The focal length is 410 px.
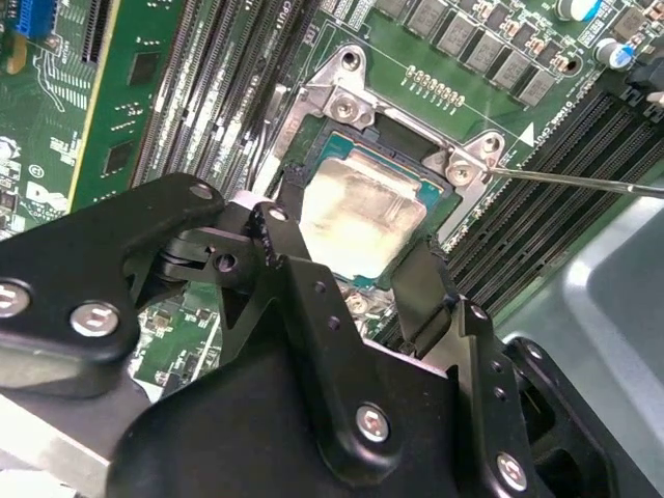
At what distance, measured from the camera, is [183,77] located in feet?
0.421

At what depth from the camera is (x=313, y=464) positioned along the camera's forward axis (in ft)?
0.193

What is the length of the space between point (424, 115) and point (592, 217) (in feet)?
0.260

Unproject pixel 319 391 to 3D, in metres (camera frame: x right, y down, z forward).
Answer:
(-0.002, 0.023, 0.065)

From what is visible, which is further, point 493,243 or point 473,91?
point 493,243

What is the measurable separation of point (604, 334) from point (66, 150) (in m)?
0.204

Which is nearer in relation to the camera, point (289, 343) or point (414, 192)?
point (289, 343)

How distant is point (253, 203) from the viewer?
12.2cm

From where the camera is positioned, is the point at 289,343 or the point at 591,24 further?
the point at 591,24

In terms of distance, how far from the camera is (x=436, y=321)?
0.121 metres

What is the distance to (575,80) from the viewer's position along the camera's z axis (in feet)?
0.425

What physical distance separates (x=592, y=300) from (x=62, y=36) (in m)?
0.205

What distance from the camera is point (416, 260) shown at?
0.488ft

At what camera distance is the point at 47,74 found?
13.0 centimetres

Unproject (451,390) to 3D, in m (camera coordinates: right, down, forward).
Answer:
(0.026, 0.031, 0.088)

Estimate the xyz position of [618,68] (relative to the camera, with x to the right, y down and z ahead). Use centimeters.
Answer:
(8.7, -5.3, 12.2)

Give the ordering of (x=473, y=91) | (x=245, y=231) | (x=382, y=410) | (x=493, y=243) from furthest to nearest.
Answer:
(x=493, y=243) > (x=473, y=91) > (x=245, y=231) > (x=382, y=410)

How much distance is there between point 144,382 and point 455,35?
0.214 m

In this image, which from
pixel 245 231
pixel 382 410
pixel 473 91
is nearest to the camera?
pixel 382 410

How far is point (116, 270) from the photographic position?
0.227 ft

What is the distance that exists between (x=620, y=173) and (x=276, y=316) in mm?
136

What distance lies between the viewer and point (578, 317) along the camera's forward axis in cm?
15.9
